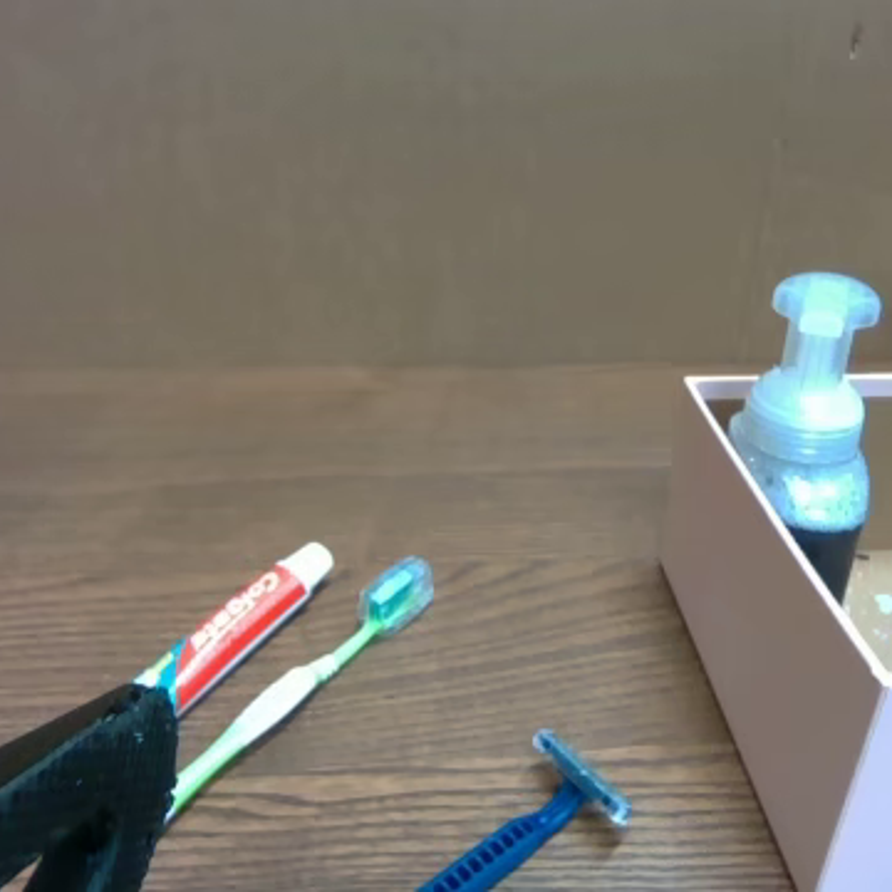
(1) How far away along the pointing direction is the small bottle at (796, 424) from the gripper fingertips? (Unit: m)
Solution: 0.182 meters
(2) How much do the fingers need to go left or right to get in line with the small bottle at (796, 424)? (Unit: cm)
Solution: 8.3 centimeters to the right
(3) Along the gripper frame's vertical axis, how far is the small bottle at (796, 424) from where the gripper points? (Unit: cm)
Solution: 4.2 centimeters down
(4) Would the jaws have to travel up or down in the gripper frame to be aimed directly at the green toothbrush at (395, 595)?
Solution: down
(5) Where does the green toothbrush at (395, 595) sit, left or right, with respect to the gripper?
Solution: left
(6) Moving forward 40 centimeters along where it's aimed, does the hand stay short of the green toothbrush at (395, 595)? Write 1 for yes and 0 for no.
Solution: 0
